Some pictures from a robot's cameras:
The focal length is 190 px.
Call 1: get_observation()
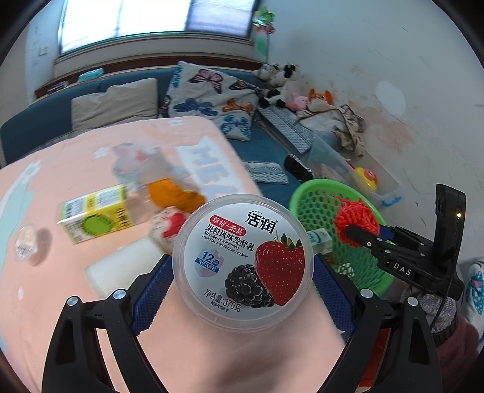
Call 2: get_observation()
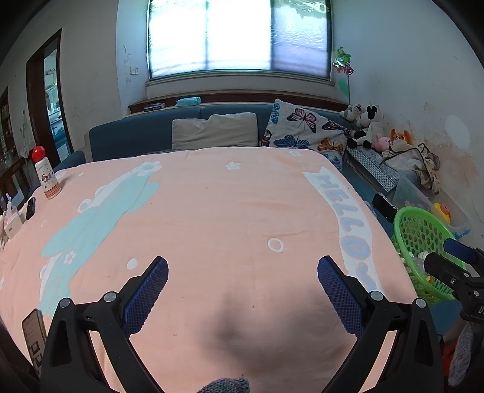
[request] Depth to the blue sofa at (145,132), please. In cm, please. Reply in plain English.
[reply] The distance between the lens and the blue sofa at (145,132) is 117.6 centimeters.
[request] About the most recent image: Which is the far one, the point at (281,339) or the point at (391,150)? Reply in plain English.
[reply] Between the point at (281,339) and the point at (391,150), the one lying at greater depth is the point at (391,150).
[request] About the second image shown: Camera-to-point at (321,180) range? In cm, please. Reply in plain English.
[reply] The photo places the point at (321,180) at a depth of 44.3 centimeters.
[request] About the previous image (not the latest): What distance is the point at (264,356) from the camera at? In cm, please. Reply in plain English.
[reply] The range from the camera to the point at (264,356) is 16.2 centimeters.
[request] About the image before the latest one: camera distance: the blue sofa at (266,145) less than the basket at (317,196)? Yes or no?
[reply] no
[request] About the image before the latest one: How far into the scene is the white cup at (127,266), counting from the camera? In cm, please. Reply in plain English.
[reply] The distance from the camera to the white cup at (127,266) comes out to 15.0 centimeters.
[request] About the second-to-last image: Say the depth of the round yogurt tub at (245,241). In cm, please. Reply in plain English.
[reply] The round yogurt tub at (245,241) sits 11.0 centimeters from the camera.
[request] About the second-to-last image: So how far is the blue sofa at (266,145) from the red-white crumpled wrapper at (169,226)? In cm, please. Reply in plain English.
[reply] The Euclidean distance from the blue sofa at (266,145) to the red-white crumpled wrapper at (169,226) measures 99.1 centimeters.
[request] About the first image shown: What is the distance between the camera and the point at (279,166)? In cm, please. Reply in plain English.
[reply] The depth of the point at (279,166) is 92.5 centimeters.
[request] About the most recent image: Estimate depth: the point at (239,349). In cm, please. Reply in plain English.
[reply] The depth of the point at (239,349) is 16.1 centimeters.
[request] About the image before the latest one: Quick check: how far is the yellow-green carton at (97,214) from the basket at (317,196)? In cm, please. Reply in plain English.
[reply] The distance of the yellow-green carton at (97,214) from the basket at (317,196) is about 41.9 centimeters.
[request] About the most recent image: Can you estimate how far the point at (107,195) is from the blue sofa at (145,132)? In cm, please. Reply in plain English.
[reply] A straight line from the blue sofa at (145,132) to the point at (107,195) would be 100.4 centimeters long.
